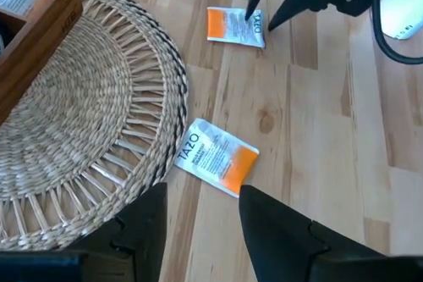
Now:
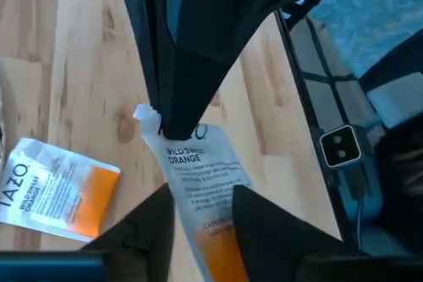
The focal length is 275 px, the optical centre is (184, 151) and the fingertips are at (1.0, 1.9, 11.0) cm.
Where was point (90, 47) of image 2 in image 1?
[246, 62]
